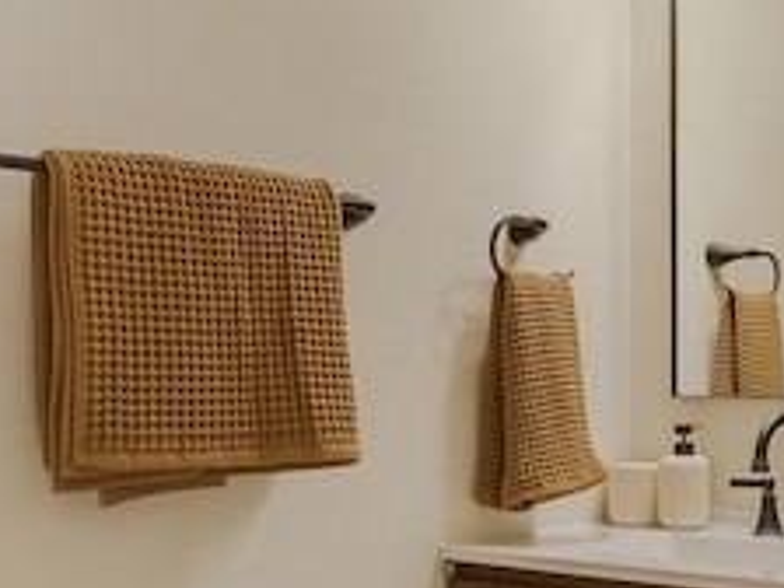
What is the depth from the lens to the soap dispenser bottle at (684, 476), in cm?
234.0
